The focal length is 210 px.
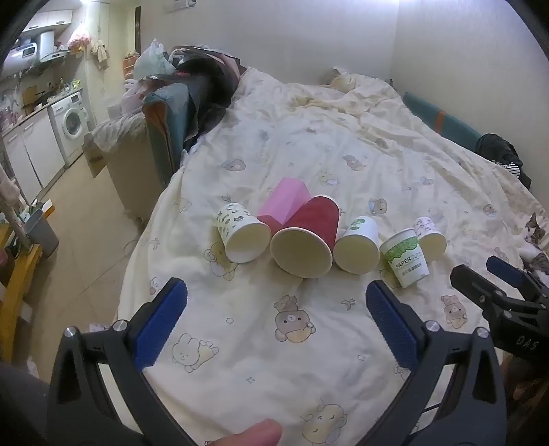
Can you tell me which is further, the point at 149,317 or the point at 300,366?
the point at 300,366

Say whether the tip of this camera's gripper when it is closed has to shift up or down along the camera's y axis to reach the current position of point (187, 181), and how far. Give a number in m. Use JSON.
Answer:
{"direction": "up", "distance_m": 0.106}

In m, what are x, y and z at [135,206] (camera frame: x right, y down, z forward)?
(-0.665, -0.069, 0.844)

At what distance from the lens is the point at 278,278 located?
29.6 centimetres

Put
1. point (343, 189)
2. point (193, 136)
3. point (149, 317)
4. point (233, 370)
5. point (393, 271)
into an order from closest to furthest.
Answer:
point (149, 317) < point (233, 370) < point (393, 271) < point (343, 189) < point (193, 136)

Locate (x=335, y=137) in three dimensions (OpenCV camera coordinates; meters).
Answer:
(0.206, -0.291, 0.677)

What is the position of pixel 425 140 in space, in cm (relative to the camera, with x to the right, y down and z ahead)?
(64.6, -34.5, 69.9)

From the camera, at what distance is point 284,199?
1.130ft

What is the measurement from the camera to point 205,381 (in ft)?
0.54

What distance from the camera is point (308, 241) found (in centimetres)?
25.6

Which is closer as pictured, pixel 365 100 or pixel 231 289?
pixel 231 289

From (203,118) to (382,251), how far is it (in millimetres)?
707

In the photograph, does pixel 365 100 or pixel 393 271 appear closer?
pixel 393 271

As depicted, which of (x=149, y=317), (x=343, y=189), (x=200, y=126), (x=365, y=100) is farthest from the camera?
(x=365, y=100)

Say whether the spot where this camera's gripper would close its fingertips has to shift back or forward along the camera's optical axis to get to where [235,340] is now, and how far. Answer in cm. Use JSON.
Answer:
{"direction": "forward", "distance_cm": 9.0}

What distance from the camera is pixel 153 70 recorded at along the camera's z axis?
28.68 inches

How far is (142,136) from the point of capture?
0.58 m

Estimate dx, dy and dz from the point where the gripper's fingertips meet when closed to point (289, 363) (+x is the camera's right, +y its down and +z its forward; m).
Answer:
(0.016, 0.129, 0.072)

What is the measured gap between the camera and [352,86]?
3.612 ft

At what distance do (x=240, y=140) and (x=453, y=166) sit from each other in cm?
75.8

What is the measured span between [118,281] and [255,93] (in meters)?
1.10

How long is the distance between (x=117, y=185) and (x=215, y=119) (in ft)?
1.75

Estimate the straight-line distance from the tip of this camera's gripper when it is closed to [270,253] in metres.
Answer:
0.20

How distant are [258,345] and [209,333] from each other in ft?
0.20

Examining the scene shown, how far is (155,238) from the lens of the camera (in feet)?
0.87

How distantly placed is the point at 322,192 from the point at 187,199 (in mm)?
275

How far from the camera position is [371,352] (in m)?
0.21
